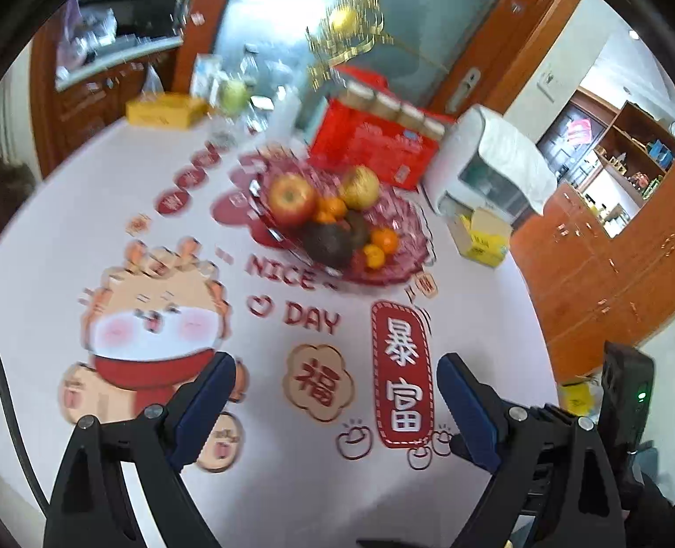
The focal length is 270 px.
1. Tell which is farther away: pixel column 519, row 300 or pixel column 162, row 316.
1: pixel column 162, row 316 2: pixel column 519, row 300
2
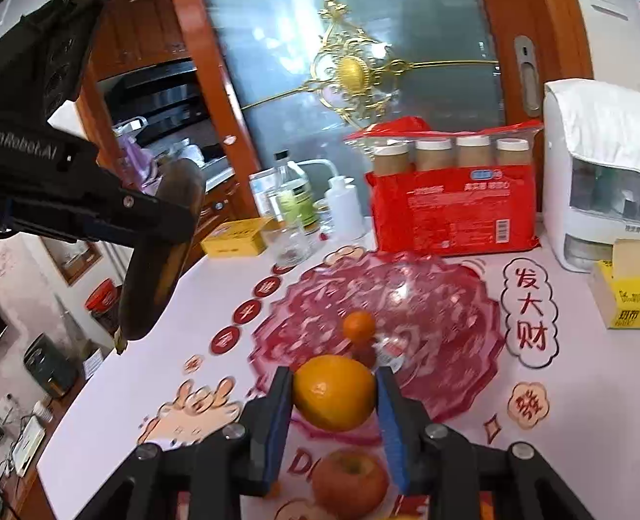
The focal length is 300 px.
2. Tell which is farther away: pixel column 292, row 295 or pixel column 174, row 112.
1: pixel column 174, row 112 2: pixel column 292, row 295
1
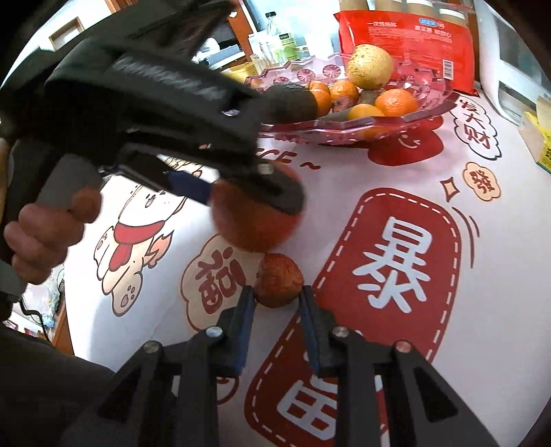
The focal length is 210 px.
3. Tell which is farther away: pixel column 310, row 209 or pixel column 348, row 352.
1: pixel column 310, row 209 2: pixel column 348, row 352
1
